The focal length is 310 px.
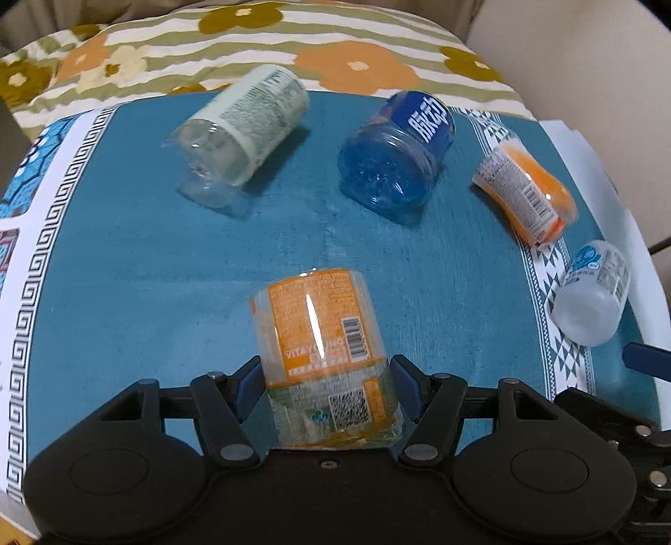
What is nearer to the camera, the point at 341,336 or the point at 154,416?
the point at 154,416

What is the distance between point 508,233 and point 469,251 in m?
0.052

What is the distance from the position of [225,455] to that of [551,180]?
0.268 metres

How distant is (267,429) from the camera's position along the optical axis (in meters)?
0.159

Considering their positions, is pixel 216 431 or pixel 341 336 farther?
pixel 341 336

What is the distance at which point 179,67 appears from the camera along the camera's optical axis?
560mm

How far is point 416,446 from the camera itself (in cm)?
6.2

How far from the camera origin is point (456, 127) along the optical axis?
277mm

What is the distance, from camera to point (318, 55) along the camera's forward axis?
0.595m

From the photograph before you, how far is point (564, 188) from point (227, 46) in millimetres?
807

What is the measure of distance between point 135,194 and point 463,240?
0.260 meters

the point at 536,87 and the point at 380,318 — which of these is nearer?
the point at 380,318

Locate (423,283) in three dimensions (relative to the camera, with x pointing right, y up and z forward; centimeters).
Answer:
(6.4, 0.6, 20.6)

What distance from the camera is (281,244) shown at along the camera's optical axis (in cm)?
20.4

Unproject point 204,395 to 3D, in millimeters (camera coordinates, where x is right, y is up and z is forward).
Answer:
(-39, -32, 88)

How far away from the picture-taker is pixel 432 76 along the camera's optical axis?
61.5 cm

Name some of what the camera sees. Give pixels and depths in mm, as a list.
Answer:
- orange label (321, 331): 118 mm
- teal cloth (168, 260): 191 mm

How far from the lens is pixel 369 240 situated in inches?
8.35
